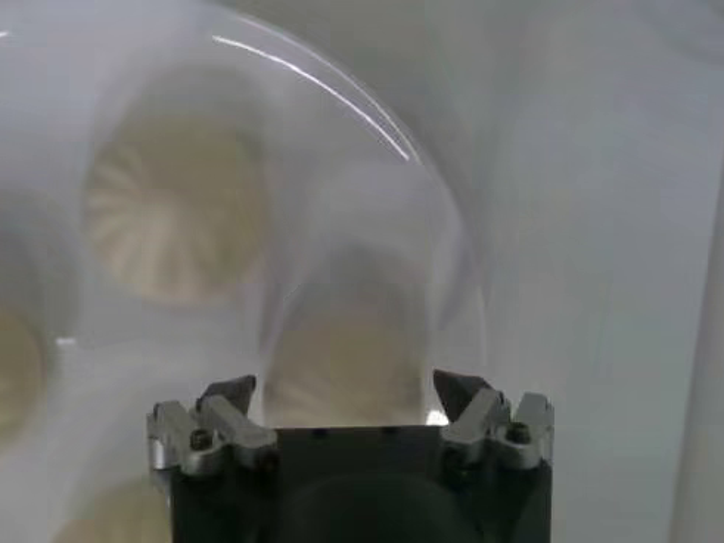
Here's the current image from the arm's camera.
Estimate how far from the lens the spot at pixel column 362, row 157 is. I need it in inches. roughly 9.6 in
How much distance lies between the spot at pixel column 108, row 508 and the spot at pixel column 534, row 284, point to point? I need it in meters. roughly 0.252 m
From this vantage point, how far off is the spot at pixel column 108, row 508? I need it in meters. roughly 0.216 m
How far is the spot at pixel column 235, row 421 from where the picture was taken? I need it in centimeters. roughly 16.2 cm
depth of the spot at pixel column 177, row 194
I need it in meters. roughly 0.214 m
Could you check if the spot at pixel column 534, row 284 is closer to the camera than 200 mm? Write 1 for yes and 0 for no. 0
